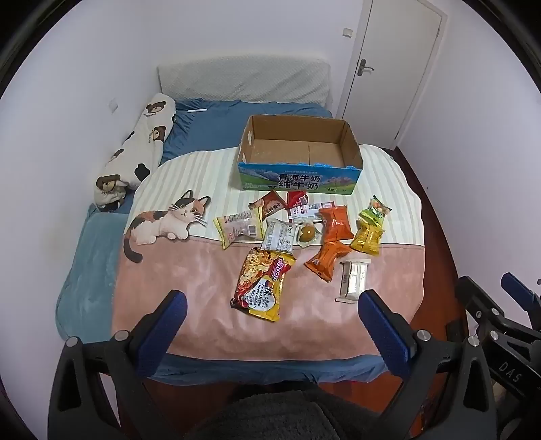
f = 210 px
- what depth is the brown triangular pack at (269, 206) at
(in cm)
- I'd say 48.5 centimeters.
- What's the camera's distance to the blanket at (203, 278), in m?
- 0.411 meters from the camera.
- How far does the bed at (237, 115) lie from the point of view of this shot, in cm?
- The depth is 137.6 centimeters.
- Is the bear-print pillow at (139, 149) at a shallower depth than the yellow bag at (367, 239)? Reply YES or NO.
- NO.
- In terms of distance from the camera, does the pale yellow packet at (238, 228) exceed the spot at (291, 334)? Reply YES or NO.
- YES.
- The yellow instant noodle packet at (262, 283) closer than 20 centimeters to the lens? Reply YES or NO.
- NO.
